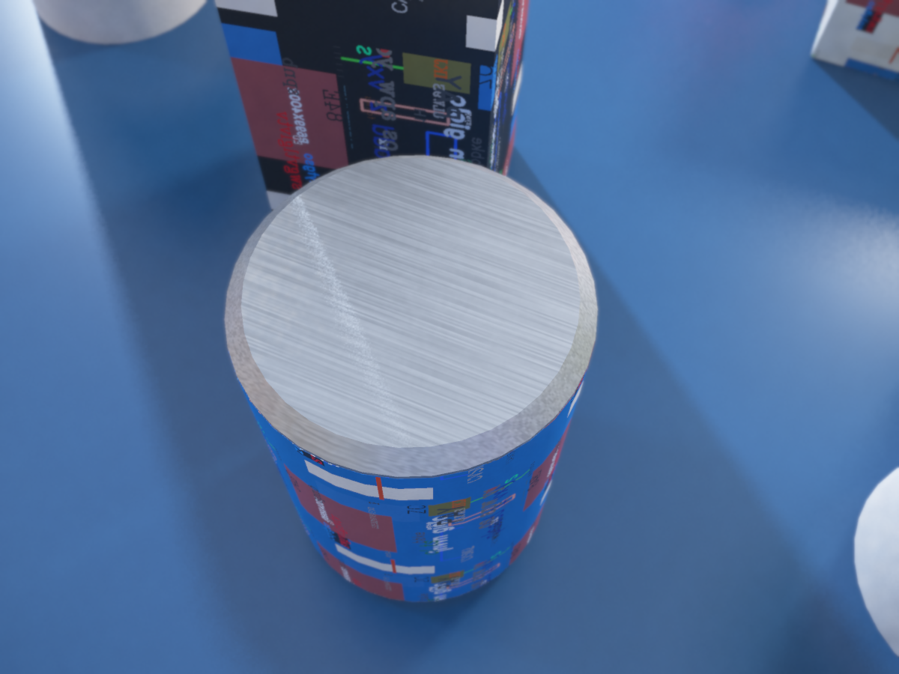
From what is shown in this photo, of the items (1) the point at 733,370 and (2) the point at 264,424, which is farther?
(1) the point at 733,370

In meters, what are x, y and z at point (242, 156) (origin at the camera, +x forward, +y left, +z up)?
(0.333, 0.076, 0.066)

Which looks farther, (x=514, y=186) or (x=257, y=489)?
(x=257, y=489)

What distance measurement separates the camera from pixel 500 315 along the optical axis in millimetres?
174

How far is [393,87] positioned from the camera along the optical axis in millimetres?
223

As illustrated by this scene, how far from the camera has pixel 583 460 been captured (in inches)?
10.91

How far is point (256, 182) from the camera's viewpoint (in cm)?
32.7

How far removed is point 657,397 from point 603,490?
0.04 metres

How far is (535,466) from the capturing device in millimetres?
187

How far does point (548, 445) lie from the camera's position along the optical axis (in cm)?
18.1

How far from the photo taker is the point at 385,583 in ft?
0.78

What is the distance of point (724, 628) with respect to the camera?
254 millimetres

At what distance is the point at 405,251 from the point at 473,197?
19 mm

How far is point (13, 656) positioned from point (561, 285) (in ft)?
0.61

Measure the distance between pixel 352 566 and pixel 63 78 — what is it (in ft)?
0.77

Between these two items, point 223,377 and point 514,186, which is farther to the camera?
point 223,377

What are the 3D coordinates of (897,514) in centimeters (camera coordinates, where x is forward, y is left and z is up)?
(24.1, -11.9, -4.7)
